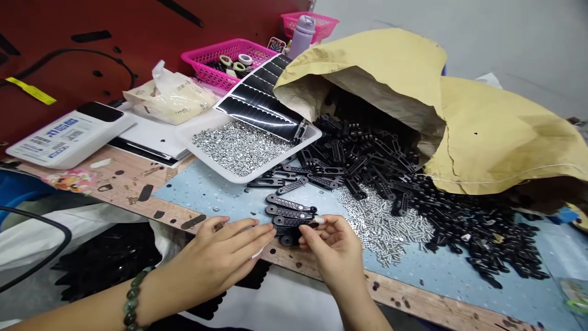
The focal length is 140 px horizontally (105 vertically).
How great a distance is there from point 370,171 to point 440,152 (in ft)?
0.88

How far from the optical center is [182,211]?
23.4 cm

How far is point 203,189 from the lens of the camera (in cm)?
26.0

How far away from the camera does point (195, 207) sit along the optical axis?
24.0 cm

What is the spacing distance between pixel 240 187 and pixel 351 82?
360 mm

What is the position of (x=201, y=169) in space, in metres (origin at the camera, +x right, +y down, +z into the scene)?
(-0.170, 0.009, 0.279)

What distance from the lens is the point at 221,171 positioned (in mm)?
229

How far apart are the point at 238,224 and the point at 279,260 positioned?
116mm

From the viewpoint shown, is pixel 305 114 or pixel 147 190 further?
pixel 305 114

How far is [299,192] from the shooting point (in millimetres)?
304

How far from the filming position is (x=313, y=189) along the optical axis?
31.5cm

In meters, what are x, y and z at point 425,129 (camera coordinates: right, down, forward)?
(0.342, -0.121, 0.365)

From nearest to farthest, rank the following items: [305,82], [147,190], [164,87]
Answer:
[147,190] → [164,87] → [305,82]

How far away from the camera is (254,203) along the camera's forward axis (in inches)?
10.54

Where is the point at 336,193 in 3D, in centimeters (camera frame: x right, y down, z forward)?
(10.4, 8.2, 32.4)

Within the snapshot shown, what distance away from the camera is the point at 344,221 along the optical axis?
0.659 feet

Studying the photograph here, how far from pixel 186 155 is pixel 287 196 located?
8.84 inches

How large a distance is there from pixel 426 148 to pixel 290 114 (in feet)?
1.16

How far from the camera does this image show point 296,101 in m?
0.33

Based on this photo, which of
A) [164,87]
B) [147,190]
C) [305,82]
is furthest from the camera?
[305,82]

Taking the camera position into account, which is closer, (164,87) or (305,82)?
(164,87)

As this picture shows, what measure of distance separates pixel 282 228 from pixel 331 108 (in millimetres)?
450

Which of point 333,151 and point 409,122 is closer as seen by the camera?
point 333,151
